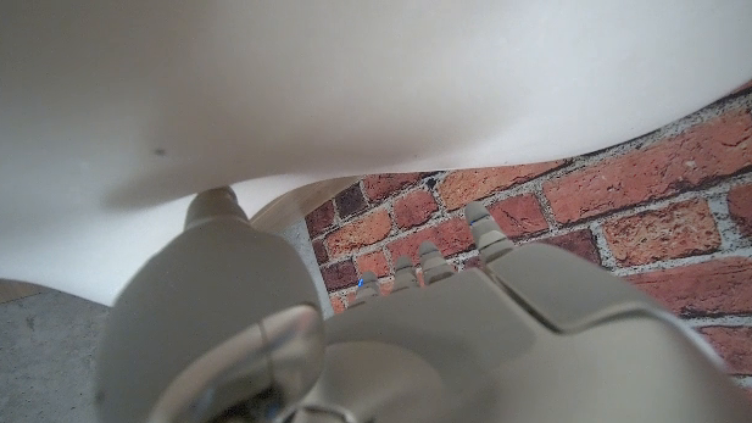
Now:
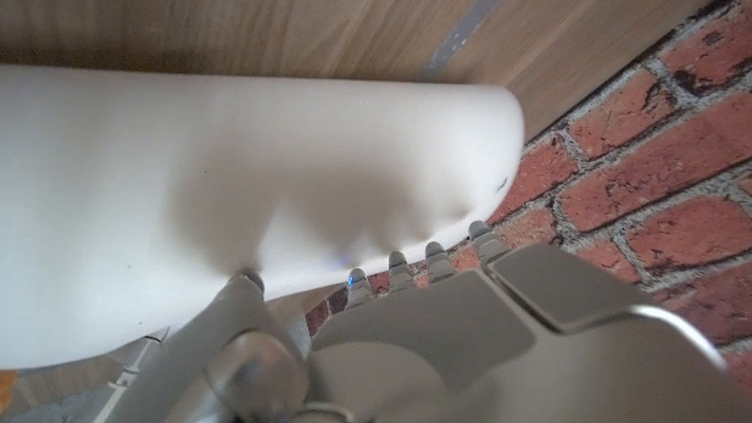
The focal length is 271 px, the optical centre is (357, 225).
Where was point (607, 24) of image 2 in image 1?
out of view
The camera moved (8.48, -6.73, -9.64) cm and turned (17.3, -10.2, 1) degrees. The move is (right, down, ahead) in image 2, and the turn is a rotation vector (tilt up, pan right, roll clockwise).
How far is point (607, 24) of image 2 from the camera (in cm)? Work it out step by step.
Match in image 1: out of view, so can't triangulate
Depth by eye ≈ 18.9 cm
